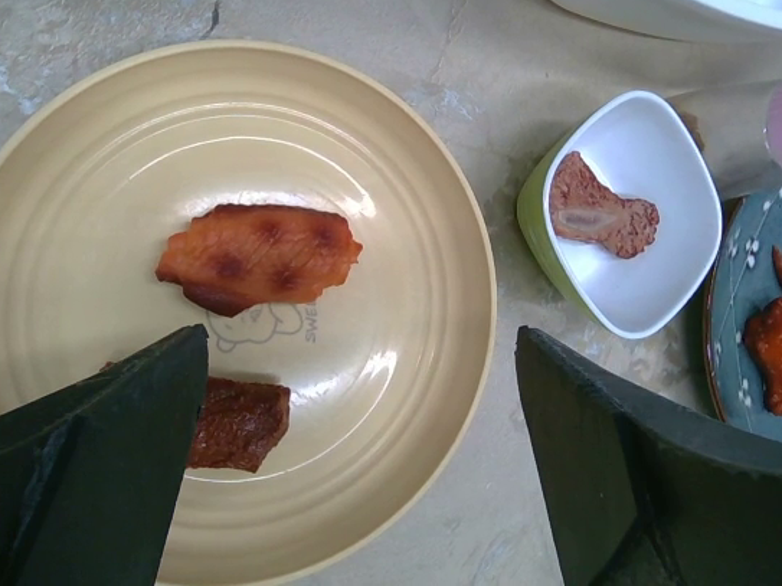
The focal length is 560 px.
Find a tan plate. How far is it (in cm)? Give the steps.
Pixel: (177, 131)
Endpoints: (13, 138), (444, 463)
Size in the image = √((444 − 13)² + (463 − 138)²) = 540 px
Real size ≈ 19.6 cm
Distance = focal length × real size / size in the image = 560 × 19.6 / 540 = 20.3 cm
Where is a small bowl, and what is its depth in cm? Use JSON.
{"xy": [635, 143], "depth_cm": 28.5}
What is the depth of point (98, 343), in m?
0.20
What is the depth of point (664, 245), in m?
0.30
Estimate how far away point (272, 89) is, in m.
0.23
